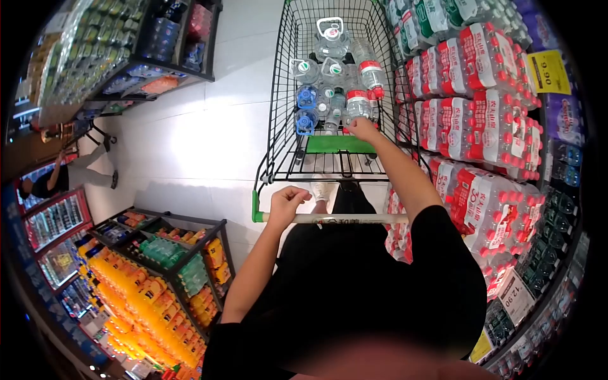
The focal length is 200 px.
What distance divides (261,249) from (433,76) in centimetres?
98.2

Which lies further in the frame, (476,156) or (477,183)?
(476,156)

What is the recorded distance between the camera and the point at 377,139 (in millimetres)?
461

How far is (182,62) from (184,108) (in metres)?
0.62

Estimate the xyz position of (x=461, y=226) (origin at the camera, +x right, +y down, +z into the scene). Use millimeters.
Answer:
(557, 133, 474)

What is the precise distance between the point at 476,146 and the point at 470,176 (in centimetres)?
11.7

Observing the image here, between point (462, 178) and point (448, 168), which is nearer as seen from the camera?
point (462, 178)

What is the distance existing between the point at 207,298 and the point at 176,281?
0.36m

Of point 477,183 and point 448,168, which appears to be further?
point 448,168

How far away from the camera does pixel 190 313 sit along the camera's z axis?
1107mm

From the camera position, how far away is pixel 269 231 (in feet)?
1.46

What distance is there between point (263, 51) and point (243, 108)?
48.7 cm

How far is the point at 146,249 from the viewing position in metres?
1.11

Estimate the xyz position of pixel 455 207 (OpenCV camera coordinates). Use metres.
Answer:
(0.562, 0.071, 0.521)

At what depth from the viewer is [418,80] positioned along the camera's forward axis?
0.78 meters

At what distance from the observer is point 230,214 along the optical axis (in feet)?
5.52

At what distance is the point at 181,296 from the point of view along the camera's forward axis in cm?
106.9

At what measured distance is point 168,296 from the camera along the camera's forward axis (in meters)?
0.85

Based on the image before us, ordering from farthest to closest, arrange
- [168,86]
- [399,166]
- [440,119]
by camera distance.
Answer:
1. [168,86]
2. [440,119]
3. [399,166]

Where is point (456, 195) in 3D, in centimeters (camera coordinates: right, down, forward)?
(57.6, 3.0, 52.6)

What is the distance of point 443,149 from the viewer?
618 mm

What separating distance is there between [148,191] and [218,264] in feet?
4.06

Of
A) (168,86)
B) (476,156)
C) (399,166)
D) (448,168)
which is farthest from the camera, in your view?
(168,86)
